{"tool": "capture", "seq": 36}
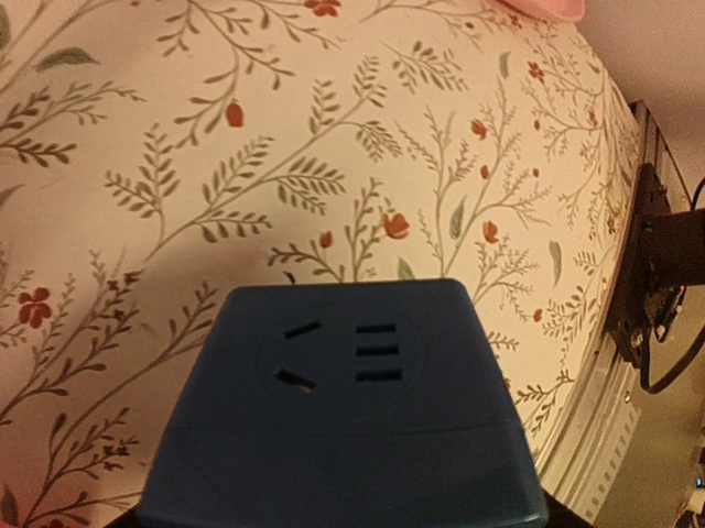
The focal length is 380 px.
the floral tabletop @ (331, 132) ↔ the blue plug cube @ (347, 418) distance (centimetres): 12.0
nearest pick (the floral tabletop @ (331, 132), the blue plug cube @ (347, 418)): blue plug cube
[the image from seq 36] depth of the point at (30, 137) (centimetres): 9.8
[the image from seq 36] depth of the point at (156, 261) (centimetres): 11.6
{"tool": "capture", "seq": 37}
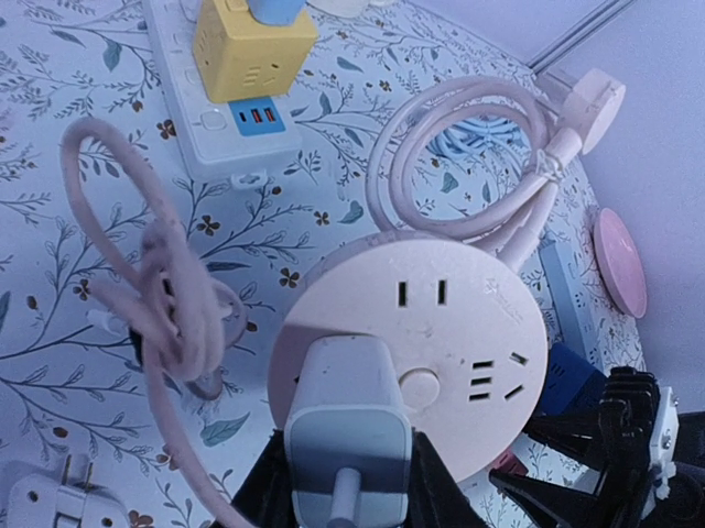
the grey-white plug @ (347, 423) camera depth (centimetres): 7.1
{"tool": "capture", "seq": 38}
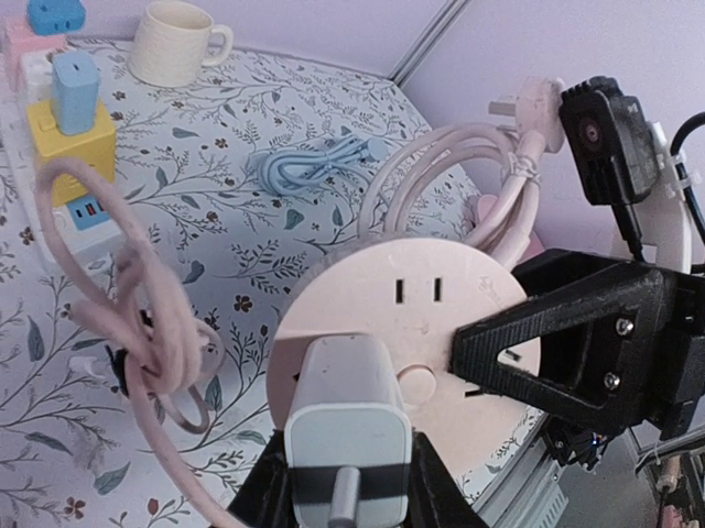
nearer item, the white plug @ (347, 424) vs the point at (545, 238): white plug @ (347, 424)
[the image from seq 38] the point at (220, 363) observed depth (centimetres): 27.2
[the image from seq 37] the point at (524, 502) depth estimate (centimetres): 19.5
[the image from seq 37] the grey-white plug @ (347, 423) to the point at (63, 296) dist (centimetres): 18.4
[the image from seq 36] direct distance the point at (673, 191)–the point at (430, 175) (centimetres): 39.4
